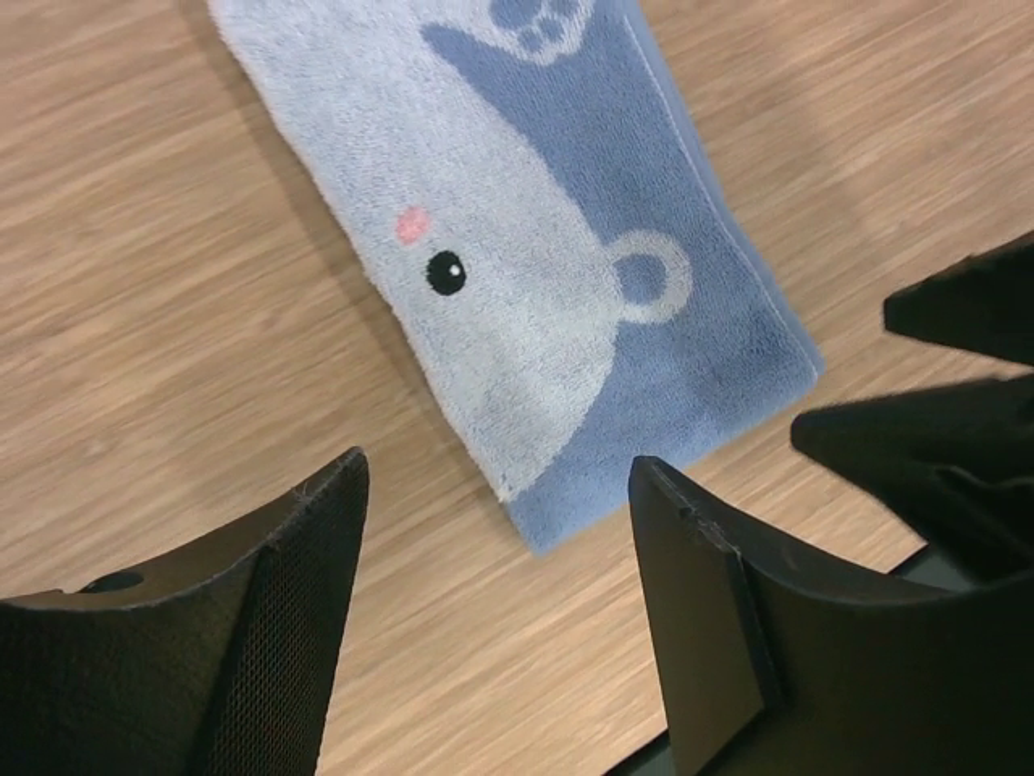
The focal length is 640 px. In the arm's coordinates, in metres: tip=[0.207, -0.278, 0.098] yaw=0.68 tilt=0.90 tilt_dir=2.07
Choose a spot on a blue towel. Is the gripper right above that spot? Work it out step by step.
Blue towel: pixel (504, 157)
Spot straight below the gripper: (462, 446)
Error right in the picture ≈ 0.014 m
Error up in the picture ≈ 0.098 m
Picture right, in the arm's axes = (cos(yaw), sin(yaw)) = (cos(0.68), sin(0.68)) = (0.778, 0.629)
Picture up, in the arm's axes = (-sin(yaw), cos(yaw)) = (-0.629, 0.778)
Move = error right · picture right + error up · picture up = 0.014 · (0.778, 0.629) + 0.098 · (-0.629, 0.778) = (-0.051, 0.085) m
Target = tip + move = (0.207, -0.278) + (-0.051, 0.085) = (0.156, -0.193) m
Length of the move = √((-0.051)² + 0.085²) = 0.099 m
Lined up (within 0.02 m)? 0.099 ≥ 0.02, so no
